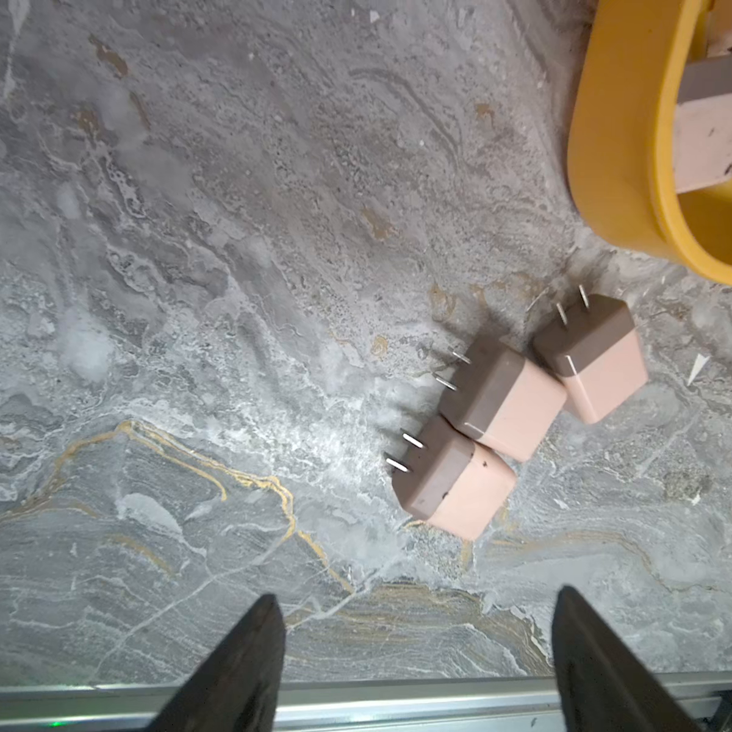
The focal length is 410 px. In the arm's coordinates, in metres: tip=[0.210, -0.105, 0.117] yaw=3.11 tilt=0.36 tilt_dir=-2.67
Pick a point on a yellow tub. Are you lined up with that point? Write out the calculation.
Yellow tub: pixel (642, 47)
Spot straight below the gripper: (348, 425)
Error right in the picture: about 0.090 m
Error up in the picture: about 0.131 m
Picture right, in the arm's axes = (cos(yaw), sin(yaw)) = (cos(3.11), sin(3.11)) = (-1.000, 0.032)
Picture up, in the arm's axes = (-sin(yaw), cos(yaw)) = (-0.032, -1.000)
Move = error right * picture right + error up * picture up = 0.090 * (-1.000, 0.032) + 0.131 * (-0.032, -1.000) = (-0.094, -0.128) m
Goal = tip + move = (0.210, -0.105) + (-0.094, -0.128) = (0.116, -0.233) m
Distance to move = sqrt((-0.094)^2 + (-0.128)^2) = 0.159 m
Lined up (within 0.02 m)? 0.159 >= 0.02, so no
